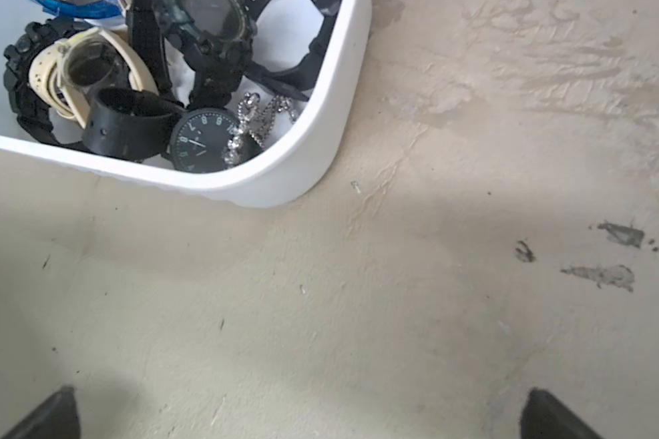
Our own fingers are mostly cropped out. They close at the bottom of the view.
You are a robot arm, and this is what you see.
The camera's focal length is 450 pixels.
(1) Side of the watch at pixel (203,21) with respect to the end effector: left or right? Format: JSON
Solution: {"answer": "left"}
(2) Question for the scene: gripper goes 8 centimeters ahead in its facing direction — is the watch at pixel (203,21) still beyond it? Format: JSON
Solution: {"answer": true}
